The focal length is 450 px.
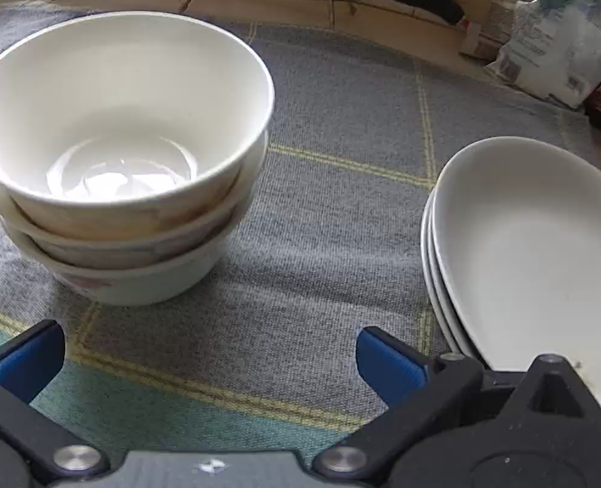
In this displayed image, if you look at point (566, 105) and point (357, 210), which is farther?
point (566, 105)

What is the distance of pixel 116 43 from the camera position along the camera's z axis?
173 mm

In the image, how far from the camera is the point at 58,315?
0.182 m

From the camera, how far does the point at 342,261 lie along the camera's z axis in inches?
8.85

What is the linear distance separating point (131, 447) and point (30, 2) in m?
0.455

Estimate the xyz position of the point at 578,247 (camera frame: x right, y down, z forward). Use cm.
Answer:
(17.2, 0.4, 23.9)

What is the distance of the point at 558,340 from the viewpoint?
20.0 centimetres

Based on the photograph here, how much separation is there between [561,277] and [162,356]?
0.213 metres

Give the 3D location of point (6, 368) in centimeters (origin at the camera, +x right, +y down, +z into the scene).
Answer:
(-6.7, 3.1, 8.6)

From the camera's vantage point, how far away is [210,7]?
0.389 m

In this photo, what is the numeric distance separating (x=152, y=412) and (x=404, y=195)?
0.184 meters

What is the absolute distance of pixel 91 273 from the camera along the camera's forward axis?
0.136 meters

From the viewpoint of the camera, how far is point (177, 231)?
134mm

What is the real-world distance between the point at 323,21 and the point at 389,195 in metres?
0.229

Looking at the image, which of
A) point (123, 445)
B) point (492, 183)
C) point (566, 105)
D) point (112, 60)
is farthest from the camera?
point (566, 105)

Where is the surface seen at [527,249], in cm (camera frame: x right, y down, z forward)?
(12.9, 0.4, 23.3)

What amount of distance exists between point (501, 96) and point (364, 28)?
0.148 m

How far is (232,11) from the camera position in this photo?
38.9 centimetres

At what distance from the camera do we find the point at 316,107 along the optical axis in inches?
12.13

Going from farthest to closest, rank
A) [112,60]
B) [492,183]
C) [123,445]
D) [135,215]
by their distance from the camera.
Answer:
1. [492,183]
2. [112,60]
3. [123,445]
4. [135,215]

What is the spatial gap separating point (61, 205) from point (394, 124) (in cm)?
25.4

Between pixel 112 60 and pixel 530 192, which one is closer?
pixel 112 60

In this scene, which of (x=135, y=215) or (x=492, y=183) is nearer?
(x=135, y=215)
